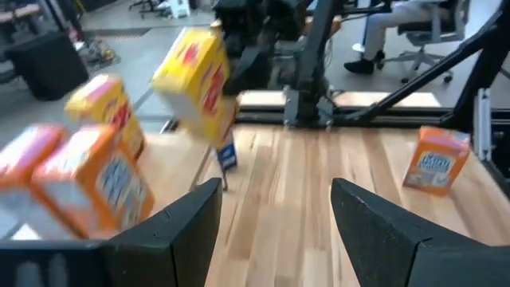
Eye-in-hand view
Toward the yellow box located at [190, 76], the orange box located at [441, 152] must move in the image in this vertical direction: up.
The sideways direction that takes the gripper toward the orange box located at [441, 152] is right.
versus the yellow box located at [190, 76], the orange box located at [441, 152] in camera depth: farther
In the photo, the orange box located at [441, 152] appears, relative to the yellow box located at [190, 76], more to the right.
